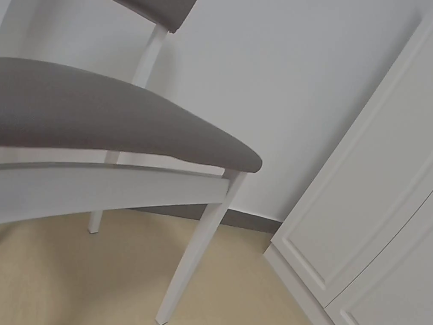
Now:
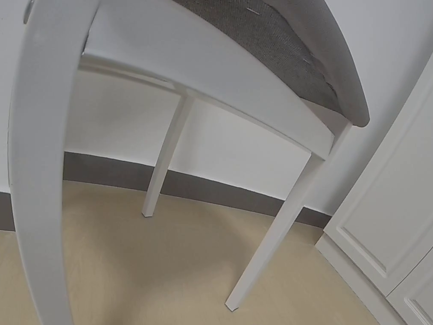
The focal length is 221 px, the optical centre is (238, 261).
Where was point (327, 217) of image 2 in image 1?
[277, 225]
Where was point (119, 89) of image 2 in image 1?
hidden
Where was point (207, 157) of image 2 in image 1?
hidden
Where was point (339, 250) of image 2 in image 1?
[283, 260]
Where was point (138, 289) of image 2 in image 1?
[77, 307]
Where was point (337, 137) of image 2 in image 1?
[232, 181]
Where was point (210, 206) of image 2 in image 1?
[159, 217]
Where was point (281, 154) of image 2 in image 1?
hidden
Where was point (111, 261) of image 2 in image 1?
[54, 281]
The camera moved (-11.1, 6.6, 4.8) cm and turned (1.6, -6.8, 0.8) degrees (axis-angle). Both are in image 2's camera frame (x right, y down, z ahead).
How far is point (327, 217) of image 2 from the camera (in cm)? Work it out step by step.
Same point in image 1: (277, 225)
Lens distortion: too large to triangulate
Estimated depth ≈ 123.0 cm
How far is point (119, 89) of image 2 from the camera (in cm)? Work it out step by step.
Same point in image 1: hidden, so can't triangulate
Estimated depth ≈ 47.6 cm
